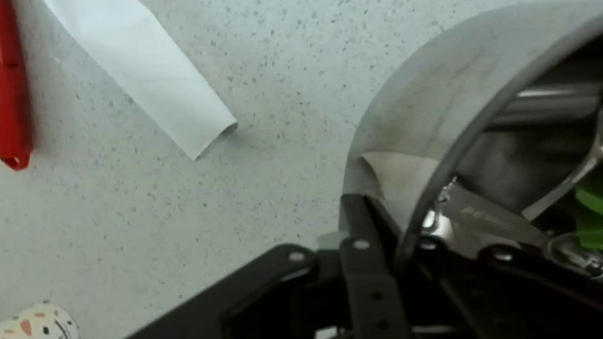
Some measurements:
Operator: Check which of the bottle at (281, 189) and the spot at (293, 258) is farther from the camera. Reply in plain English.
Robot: This image doesn't seem to have a bottle in it.
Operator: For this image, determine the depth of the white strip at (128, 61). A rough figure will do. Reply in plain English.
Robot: 12 in from the camera.
